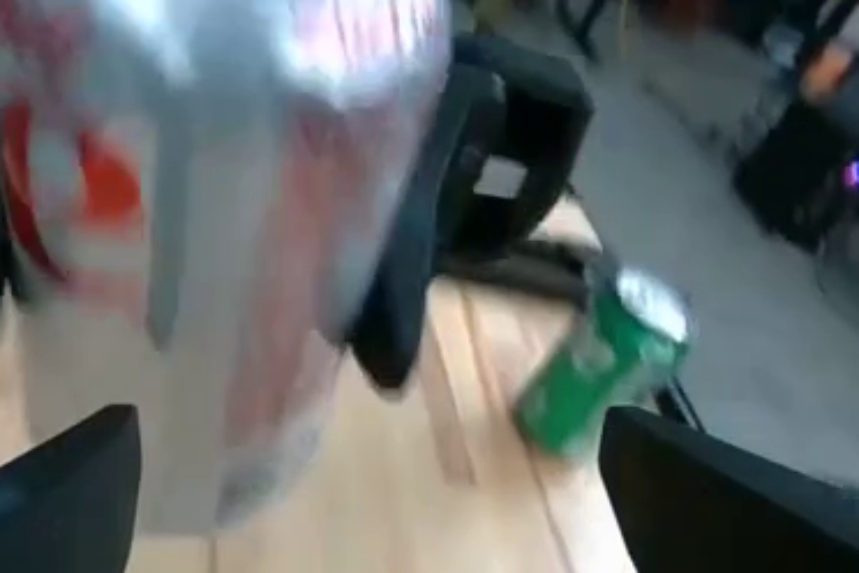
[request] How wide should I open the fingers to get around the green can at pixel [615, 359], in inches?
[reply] 2.2 in wide.
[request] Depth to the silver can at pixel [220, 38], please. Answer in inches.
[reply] That's 3.1 in.
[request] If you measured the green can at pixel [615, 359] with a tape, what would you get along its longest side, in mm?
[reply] 127 mm.
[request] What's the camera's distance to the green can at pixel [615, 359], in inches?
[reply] Roughly 17.5 in.
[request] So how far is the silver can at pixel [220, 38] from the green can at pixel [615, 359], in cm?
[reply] About 41.3 cm.
